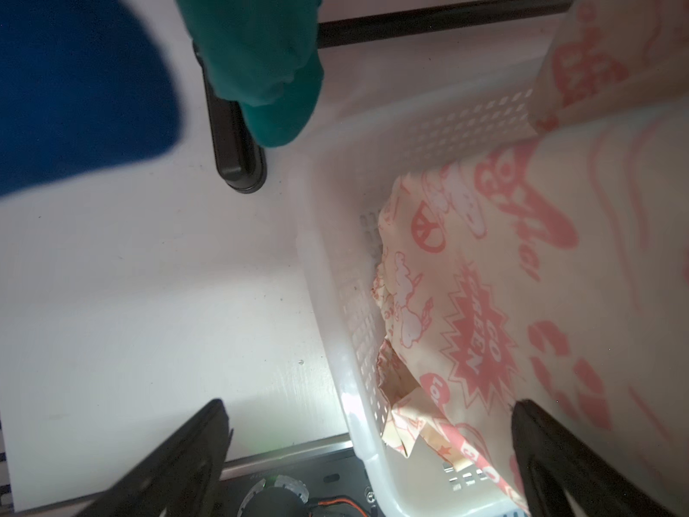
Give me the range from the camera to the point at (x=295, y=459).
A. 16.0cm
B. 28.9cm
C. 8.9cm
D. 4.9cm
B.
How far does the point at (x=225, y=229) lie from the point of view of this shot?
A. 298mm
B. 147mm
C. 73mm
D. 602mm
A.
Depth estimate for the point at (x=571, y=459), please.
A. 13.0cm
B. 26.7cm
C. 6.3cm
C.
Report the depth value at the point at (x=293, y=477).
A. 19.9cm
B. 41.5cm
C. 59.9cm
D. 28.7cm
D.
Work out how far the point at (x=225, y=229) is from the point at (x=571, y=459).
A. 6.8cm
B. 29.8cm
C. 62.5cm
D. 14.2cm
B.
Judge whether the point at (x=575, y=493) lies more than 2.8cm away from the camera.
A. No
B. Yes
B.
